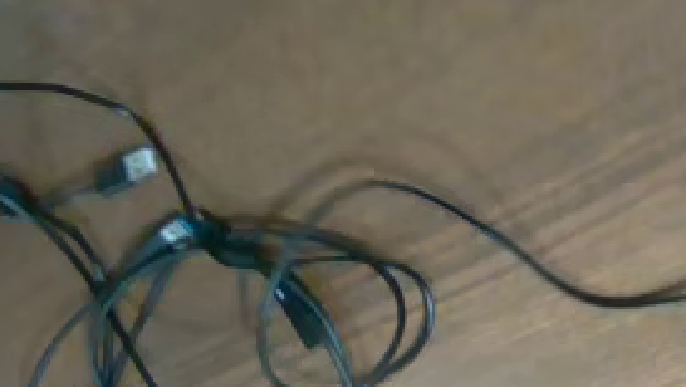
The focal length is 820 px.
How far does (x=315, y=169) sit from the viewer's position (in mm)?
367

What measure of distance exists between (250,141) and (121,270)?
100 millimetres

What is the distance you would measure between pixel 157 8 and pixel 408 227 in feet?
0.50

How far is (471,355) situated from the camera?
13.98 inches

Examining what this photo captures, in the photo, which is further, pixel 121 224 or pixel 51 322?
pixel 51 322

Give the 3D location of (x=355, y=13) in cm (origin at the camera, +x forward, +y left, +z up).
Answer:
(34.4, -0.6, 7.6)

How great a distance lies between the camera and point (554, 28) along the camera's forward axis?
309mm

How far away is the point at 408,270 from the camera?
359mm

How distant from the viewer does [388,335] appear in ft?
1.22

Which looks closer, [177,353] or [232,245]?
[232,245]

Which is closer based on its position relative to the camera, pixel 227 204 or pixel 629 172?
pixel 629 172

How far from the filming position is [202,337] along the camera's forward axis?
1.360 feet

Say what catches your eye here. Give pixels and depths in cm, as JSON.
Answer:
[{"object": "knot", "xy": [229, 245], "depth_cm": 39.4}]

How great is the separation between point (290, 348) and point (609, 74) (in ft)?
0.64

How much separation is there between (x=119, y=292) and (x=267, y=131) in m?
0.12

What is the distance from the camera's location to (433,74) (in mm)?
334

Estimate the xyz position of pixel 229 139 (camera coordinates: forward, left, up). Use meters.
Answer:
(0.383, 0.049, 0.025)

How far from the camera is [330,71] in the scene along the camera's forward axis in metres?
0.35
